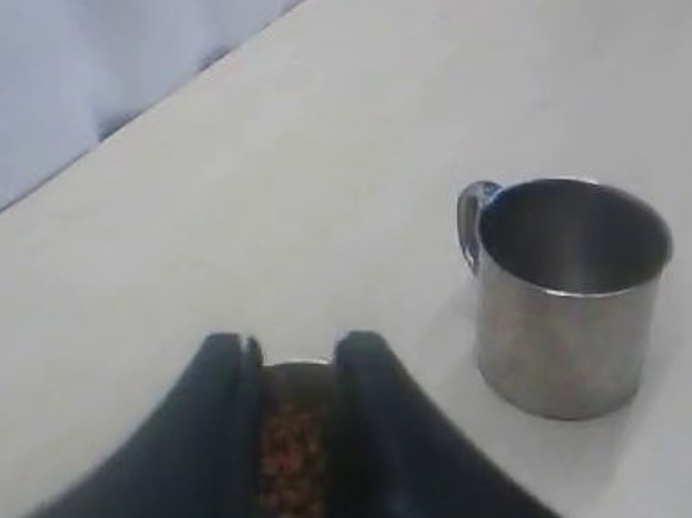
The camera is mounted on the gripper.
Q1. How far does the camera sit from the surface at x=15, y=414? Measure in cm. Format: JSON
A1. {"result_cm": 42.8}

Q2. How far does the surface at x=404, y=2 lie from the point of view of this shot? Measure in cm. Format: JSON
A2. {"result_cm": 77.4}

Q3. Depth-wise, which is further back, the surface at x=43, y=309 or the surface at x=395, y=101? Format: JSON
A3. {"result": "surface at x=395, y=101"}

Q4. Camera distance of the surface at x=190, y=314? Measure in cm. Format: JSON
A4. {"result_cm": 47.6}

Q5. Give the depth of the surface at x=666, y=499 relative to the camera. Measure in cm. Format: JSON
A5. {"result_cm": 37.8}

Q6. Where along the depth axis is the surface at x=328, y=149, counting from the camera? Measure in cm. Format: JSON
A6. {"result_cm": 59.6}

